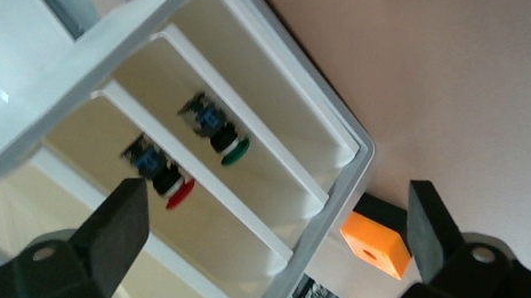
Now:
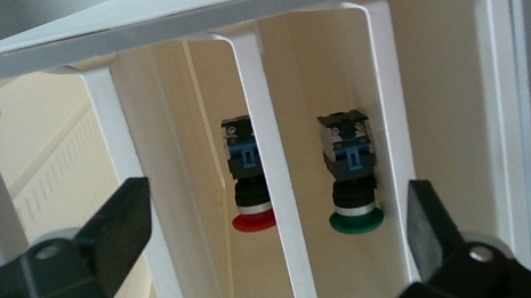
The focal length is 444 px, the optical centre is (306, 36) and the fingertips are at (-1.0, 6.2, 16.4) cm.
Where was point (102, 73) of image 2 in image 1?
[41, 152]
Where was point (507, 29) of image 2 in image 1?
[243, 5]
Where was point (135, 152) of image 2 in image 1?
[90, 186]
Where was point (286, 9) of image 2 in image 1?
[121, 58]
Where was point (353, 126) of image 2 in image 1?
[199, 102]
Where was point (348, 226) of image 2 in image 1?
[231, 159]
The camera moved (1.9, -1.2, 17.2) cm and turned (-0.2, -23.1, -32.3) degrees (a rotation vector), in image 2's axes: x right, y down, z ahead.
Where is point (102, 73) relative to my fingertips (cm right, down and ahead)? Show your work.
In image 1: (41, 152)
Lens distortion: small
Without the rotation = (41, 152) rotated by (0.2, 23.1, 32.3) degrees = (222, 42)
Disparity in x = 222 - 102 = 120 px
Pixels from centre = 222 - 306 = -84 px
Depth = (focal length * move right - pixels from centre * move ahead) / disparity = (444 * 1.9 - (-84) * 17.2) / 120 = (843.6 - (-1444.8)) / 120 = 2288.4 / 120 = 19.1 cm
Right of the camera = (x - centre x) * depth / focal length = (102 - 306) * 19.1 / 444 = -8.8 cm
Down from the camera = (y - centre y) * depth / focal length = (73 - 36) * 19.1 / 444 = 1.6 cm
Offset = (right, down, depth) - fingertips = (-8.8, 1.6, 19.1) - (-1.0, 6.2, 16.4) = (-7.8, -4.6, 2.7) cm
Would the fingertips close on that exact spot? no
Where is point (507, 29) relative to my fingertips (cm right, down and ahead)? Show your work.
In image 1: (243, 5)
Lens distortion: small
Without the rotation = (243, 5) rotated by (0.2, 23.1, 32.3) degrees = (444, 24)
Disparity in x = 444 - 507 = -63 px
Pixels from centre = 444 - 306 = 138 px
Depth = (focal length * move right - pixels from centre * move ahead) / disparity = (444 * 1.9 - 138 * 17.2) / (-63) = (843.6 - 2373.6) / (-63) = -1530 / (-63) = 24.3 cm
Right of the camera = (x - centre x) * depth / focal length = (507 - 306) * 24.3 / 444 = 11.0 cm
Down from the camera = (y - centre y) * depth / focal length = (29 - 36) * 24.3 / 444 = -0.4 cm
Offset = (right, down, depth) - fingertips = (11.0, -0.4, 24.3) - (-1.0, 6.2, 16.4) = (12.0, -6.6, 7.9) cm
Would the fingertips close on that exact spot? no
